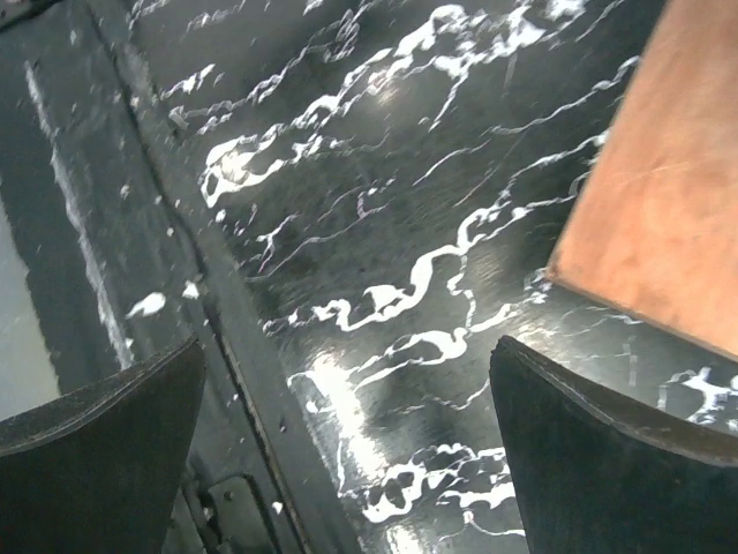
The forward offset of the wooden plank @ (699, 242) from the gripper's fingertips along the gripper's pointing direction is 10.7 cm.
Relative to the gripper, the wooden plank @ (699, 242) is on the right.
